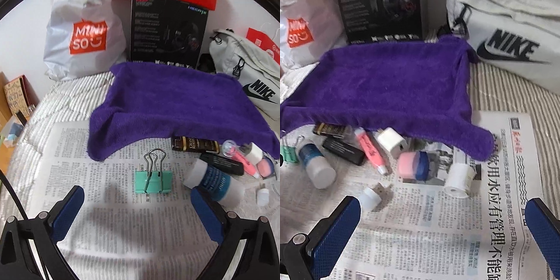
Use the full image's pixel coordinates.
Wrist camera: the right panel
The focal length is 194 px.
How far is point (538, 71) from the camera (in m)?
0.303
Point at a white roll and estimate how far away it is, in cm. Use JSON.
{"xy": [459, 178], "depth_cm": 21.5}
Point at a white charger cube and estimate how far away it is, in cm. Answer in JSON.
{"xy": [392, 141], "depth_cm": 23.4}
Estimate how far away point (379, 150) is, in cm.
25.6
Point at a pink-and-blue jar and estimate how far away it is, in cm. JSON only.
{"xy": [414, 165], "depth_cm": 22.4}
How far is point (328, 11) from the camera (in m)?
0.331
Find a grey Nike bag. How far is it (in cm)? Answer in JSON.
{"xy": [539, 35], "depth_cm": 25.8}
